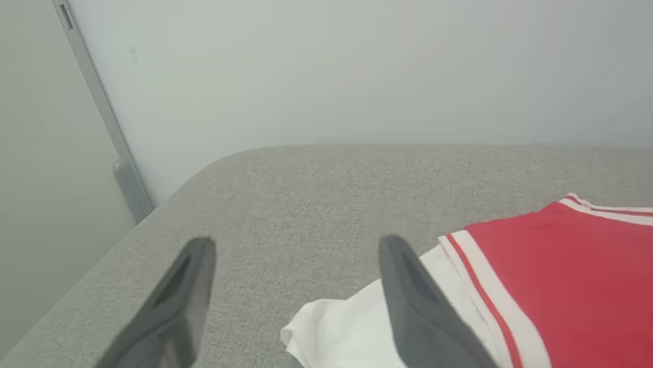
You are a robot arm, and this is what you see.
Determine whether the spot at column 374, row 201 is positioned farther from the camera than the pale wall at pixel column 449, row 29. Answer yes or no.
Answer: no
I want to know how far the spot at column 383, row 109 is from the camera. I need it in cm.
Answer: 62.0 cm
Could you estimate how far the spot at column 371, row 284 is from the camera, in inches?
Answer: 9.0 in
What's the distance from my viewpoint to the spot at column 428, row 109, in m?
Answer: 0.600 m
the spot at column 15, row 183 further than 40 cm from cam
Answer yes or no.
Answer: yes
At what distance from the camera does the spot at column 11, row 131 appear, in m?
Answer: 0.591 m
